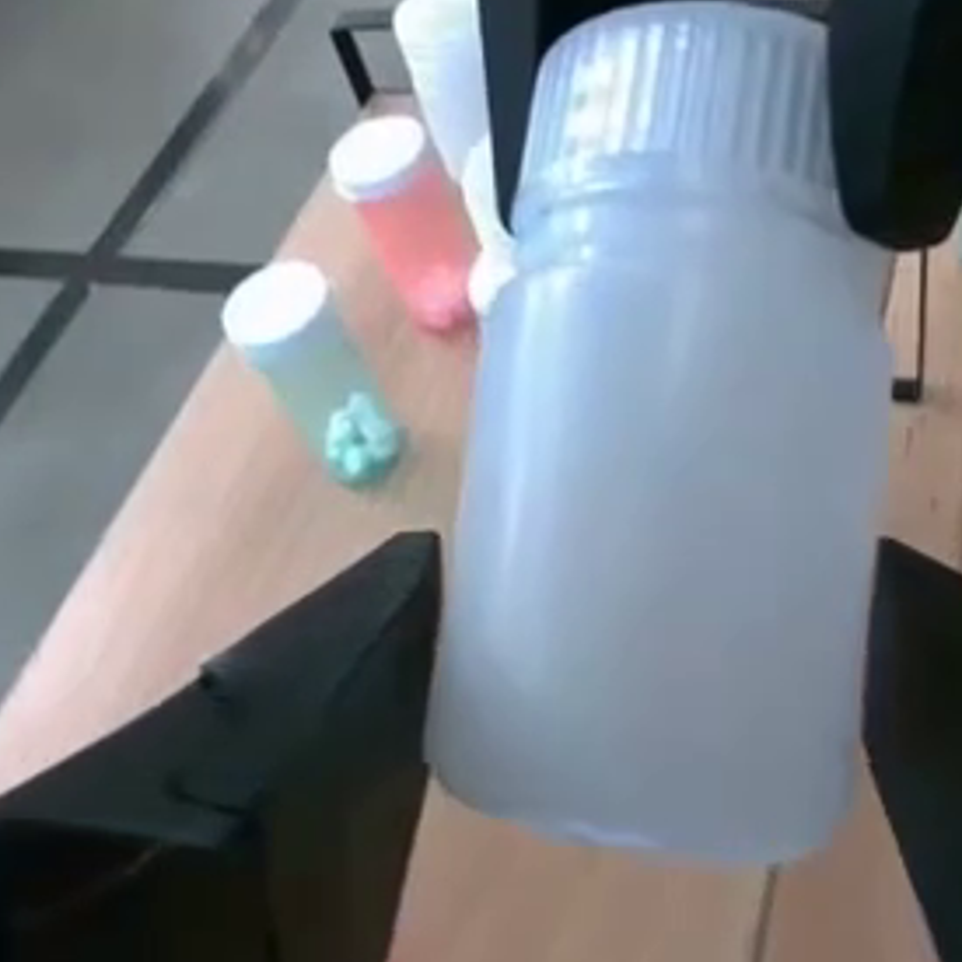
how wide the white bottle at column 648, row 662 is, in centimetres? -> 3.5cm
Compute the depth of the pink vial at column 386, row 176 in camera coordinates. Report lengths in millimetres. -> 294mm
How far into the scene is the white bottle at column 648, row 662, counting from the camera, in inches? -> 3.4in
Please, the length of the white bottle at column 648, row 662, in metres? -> 0.068m
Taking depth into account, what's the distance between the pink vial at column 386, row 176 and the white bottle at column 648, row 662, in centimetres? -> 22.8cm
